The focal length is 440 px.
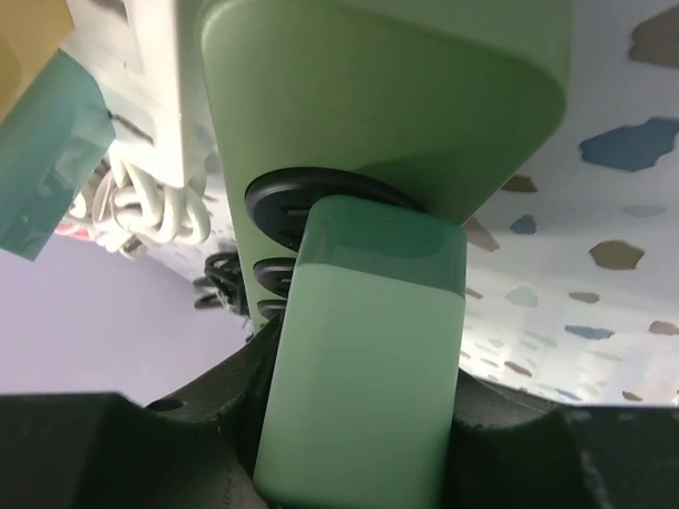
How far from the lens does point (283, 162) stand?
0.262 feet

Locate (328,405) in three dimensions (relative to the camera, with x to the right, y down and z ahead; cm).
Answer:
(-0.2, 2.5, 7.1)

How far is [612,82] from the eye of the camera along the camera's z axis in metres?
0.073

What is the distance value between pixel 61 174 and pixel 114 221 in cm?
11.7

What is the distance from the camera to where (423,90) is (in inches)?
2.31

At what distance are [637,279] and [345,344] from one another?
0.306ft

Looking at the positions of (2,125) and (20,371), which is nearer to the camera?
(2,125)

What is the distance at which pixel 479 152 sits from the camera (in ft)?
0.223

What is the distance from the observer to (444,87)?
5.7 centimetres

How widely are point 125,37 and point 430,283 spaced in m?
0.072

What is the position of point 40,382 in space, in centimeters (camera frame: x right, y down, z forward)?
(-44.0, 18.9, 63.6)

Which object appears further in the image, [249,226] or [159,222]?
[159,222]

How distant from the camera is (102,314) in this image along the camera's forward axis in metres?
0.681

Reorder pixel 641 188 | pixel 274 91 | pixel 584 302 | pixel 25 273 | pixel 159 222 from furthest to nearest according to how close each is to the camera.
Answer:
pixel 25 273 → pixel 159 222 → pixel 584 302 → pixel 641 188 → pixel 274 91

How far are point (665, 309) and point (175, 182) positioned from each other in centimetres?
15.1

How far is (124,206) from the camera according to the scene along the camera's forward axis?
0.213 metres

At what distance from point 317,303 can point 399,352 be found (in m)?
0.016

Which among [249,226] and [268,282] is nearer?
[249,226]

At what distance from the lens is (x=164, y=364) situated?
74.4cm

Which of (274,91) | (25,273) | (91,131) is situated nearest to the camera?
(274,91)

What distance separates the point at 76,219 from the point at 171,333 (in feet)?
1.600

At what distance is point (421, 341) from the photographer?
7.5cm

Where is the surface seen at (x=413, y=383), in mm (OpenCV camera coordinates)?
(13, 22, 74)
